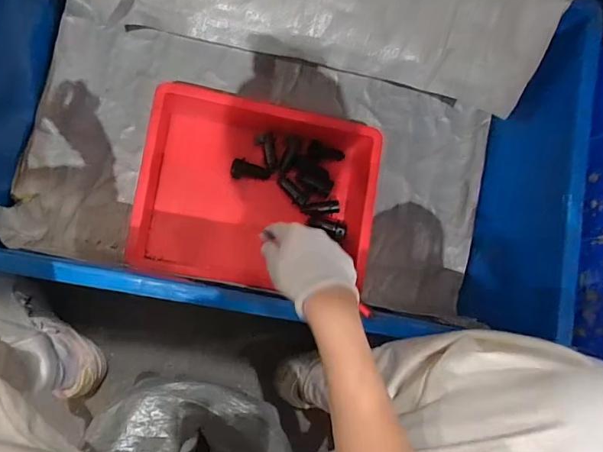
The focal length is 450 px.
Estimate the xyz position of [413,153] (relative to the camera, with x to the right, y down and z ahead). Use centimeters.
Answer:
(19.3, -12.8, 81.7)

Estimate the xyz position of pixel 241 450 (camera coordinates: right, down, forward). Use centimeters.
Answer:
(-7.4, 27.3, 52.6)

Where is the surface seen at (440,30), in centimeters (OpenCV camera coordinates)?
(18.8, -26.9, 64.7)

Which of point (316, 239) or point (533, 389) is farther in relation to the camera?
point (316, 239)

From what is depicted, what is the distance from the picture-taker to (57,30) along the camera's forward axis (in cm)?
65.4

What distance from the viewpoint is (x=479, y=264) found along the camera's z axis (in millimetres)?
801

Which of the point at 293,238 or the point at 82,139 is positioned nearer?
the point at 293,238

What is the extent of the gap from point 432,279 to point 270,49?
0.465 metres

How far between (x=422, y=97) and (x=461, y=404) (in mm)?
585

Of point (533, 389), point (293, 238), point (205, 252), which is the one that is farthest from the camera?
point (205, 252)

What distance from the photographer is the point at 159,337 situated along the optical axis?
691mm

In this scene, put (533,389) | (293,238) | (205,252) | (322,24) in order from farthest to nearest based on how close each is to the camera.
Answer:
(205,252) > (322,24) > (293,238) > (533,389)

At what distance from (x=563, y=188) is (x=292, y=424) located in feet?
1.703

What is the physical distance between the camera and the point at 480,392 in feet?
1.241

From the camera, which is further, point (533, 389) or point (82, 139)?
point (82, 139)

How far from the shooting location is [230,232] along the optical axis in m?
0.718

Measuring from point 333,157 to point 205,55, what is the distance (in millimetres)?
269

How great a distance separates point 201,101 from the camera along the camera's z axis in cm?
68.4

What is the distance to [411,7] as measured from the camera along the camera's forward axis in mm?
632

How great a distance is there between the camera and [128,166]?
2.250 ft

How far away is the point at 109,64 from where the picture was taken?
0.695 meters

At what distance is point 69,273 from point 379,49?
1.695 feet

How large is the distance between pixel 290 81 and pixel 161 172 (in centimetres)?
26.5
